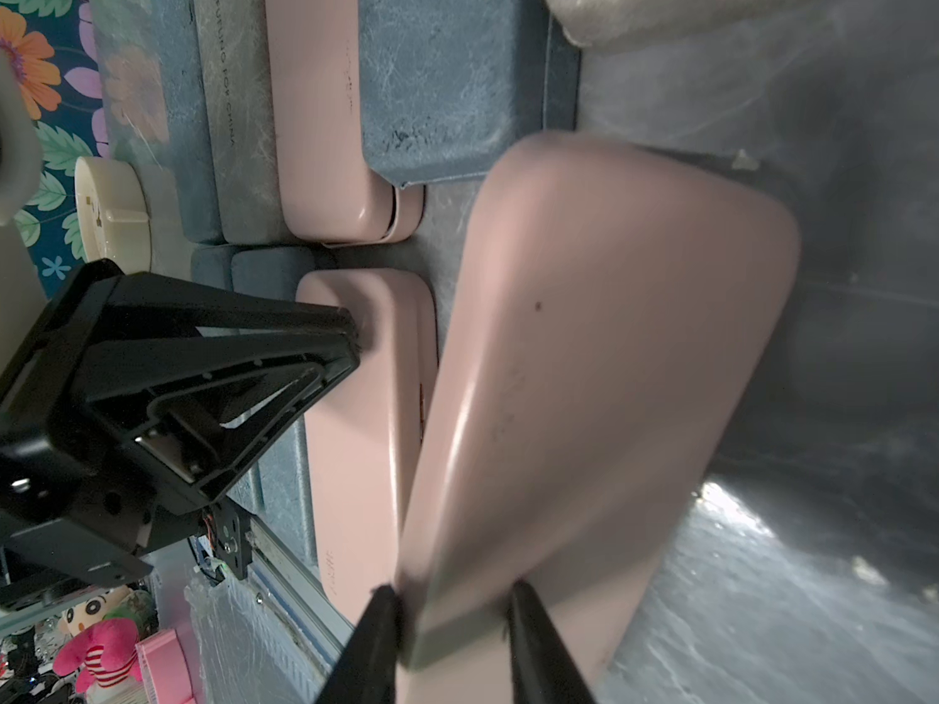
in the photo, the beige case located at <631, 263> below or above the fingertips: above
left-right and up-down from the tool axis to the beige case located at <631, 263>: right 3.3cm; up 7.0cm
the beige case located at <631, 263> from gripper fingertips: 7.9cm
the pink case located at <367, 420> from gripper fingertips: 9.3cm
